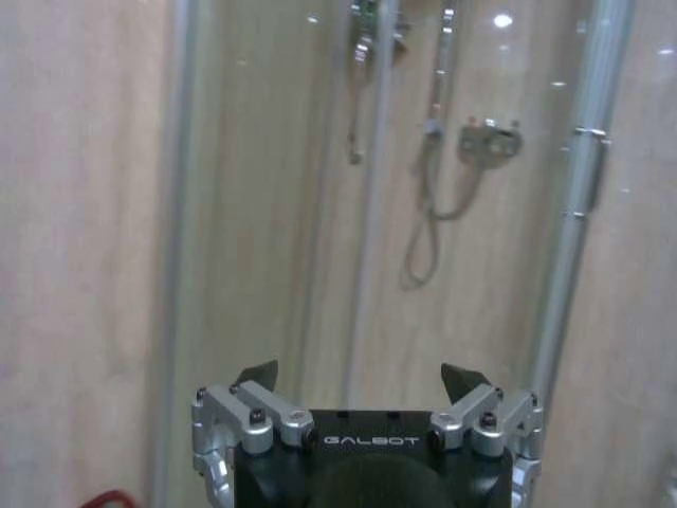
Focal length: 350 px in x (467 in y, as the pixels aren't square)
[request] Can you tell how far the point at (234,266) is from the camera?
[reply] 1022 mm
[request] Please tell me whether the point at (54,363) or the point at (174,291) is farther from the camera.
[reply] the point at (174,291)
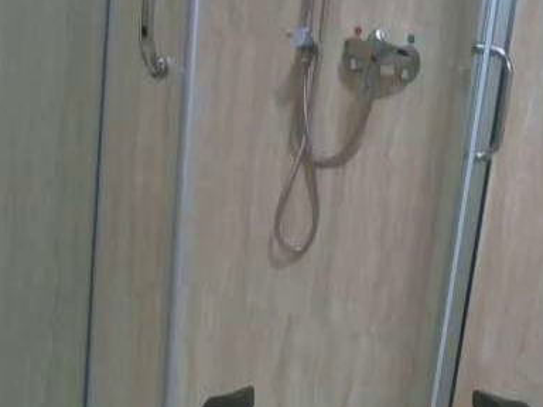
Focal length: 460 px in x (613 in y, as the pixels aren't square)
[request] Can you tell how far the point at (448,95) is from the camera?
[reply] 1221 mm
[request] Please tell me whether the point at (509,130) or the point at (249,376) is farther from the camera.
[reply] the point at (249,376)
